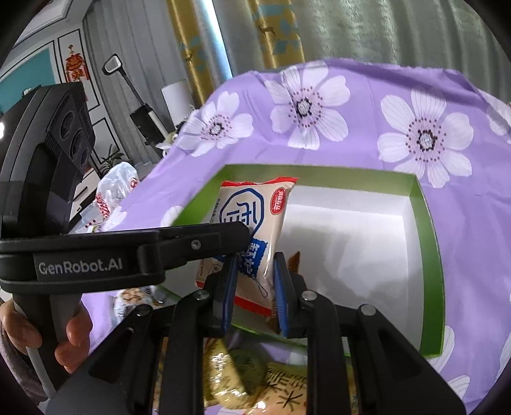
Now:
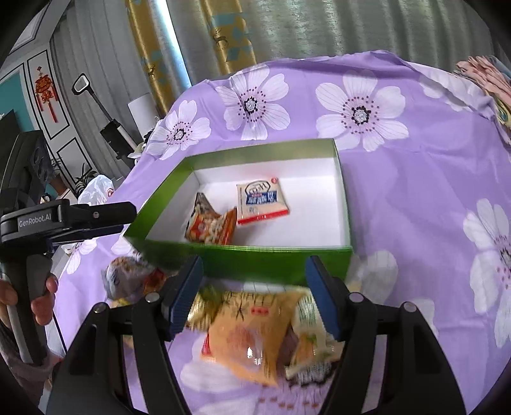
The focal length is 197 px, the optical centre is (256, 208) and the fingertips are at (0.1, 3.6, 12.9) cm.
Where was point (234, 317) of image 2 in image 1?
[281, 405]
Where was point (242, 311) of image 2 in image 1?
[292, 400]
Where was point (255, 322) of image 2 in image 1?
out of view
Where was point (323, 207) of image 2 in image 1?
[387, 255]
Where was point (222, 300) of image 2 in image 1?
[265, 381]
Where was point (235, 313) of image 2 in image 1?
[283, 402]
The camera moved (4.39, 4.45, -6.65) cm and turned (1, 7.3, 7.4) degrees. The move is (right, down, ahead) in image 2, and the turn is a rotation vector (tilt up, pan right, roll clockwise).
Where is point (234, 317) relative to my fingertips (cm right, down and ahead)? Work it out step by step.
In image 1: (281, 405)
Lens distortion: too large to triangulate
Estimated depth ≈ 15.2 cm
Right of the camera ≈ -1.9 cm
Down from the camera ≈ 9.5 cm
Offset = (right, down, depth) - fingertips = (-1.9, 9.5, 15.2) - (0.1, 3.6, 12.9) = (-2.0, 5.9, 2.3) cm
Would the fingertips close on that exact spot? no
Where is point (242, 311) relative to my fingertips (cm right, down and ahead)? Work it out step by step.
In image 1: (292, 400)
Lens distortion: too large to triangulate
Estimated depth ≈ 15.3 cm
Right of the camera ≈ -1.2 cm
Down from the camera ≈ 8.9 cm
Offset = (right, down, depth) - fingertips = (-1.2, 8.9, 15.3) - (0.1, 3.6, 12.9) = (-1.3, 5.3, 2.4) cm
Would the fingertips close on that exact spot? no
